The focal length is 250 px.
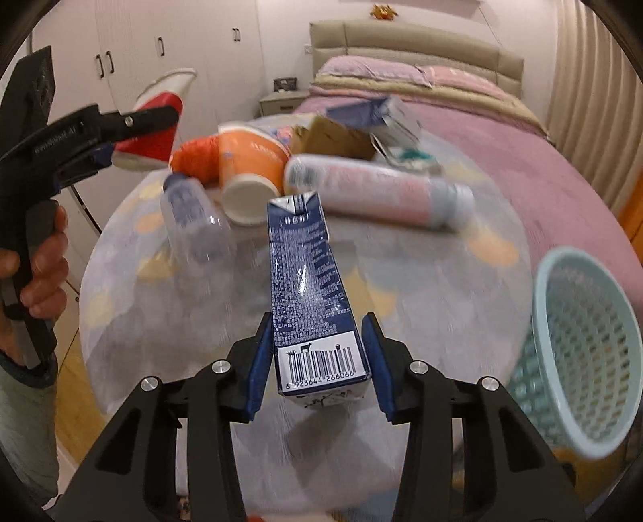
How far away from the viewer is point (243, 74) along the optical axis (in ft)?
4.931

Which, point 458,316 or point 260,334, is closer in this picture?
point 260,334

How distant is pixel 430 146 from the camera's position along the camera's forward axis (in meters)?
0.321

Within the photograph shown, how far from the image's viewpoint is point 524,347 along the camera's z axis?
133 millimetres

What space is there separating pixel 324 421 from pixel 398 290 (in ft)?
0.348

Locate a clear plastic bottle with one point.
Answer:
(193, 217)

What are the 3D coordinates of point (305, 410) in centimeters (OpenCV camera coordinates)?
(-1.0, 8.8, 12.6)

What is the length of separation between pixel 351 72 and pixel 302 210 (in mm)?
1599

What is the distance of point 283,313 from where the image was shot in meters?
0.105

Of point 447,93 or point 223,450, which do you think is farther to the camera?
point 447,93

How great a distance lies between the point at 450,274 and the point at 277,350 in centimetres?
15.3

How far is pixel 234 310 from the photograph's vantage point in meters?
0.177

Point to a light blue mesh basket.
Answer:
[582, 353]

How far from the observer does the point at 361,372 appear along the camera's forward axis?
0.084m

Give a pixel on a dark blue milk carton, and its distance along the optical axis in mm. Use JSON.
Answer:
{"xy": [309, 289], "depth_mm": 111}

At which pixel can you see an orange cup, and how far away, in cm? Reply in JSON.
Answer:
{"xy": [249, 169], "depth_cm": 21.1}

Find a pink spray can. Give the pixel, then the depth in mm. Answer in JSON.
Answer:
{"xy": [382, 188], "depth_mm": 193}

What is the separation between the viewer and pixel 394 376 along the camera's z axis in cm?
7.4

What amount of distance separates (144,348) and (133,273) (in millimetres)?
101

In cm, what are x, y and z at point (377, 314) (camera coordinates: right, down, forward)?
(3.9, 3.7, 16.7)

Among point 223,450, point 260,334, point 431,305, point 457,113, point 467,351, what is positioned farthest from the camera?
point 457,113

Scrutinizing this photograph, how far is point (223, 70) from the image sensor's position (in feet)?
4.130
